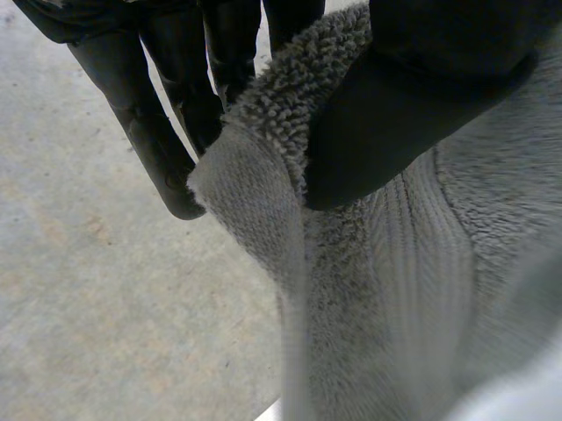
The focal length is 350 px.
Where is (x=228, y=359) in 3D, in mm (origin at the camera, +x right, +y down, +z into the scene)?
(-88, 243, 572)

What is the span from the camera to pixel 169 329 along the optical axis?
0.558 m

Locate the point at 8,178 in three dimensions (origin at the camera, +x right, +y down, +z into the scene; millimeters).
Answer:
(-427, -55, 533)

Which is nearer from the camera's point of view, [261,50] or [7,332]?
[7,332]

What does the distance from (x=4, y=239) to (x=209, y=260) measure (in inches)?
12.21

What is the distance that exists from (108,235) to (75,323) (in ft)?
0.469

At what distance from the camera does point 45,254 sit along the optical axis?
1.745 ft

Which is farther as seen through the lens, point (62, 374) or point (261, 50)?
point (261, 50)

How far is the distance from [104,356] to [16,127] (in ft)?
1.277

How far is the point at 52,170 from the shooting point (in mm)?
548

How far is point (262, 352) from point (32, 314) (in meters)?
0.361

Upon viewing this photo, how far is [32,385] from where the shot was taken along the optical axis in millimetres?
508

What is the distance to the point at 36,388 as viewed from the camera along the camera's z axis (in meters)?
0.509

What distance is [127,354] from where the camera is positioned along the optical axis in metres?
0.540

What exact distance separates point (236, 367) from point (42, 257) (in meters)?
0.354

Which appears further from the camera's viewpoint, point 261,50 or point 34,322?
point 261,50

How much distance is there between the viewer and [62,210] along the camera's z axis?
54.5cm

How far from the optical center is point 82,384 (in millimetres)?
522

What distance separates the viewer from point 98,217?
55.5 cm

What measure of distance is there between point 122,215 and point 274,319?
30.9 cm

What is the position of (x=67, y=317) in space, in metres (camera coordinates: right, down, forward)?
(-0.332, 0.161, 0.528)
